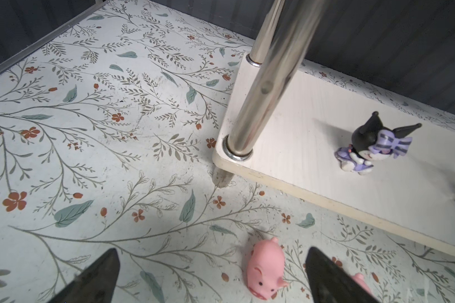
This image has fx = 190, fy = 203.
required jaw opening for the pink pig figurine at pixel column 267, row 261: 3.4 cm.
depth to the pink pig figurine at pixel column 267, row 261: 17.3 cm.
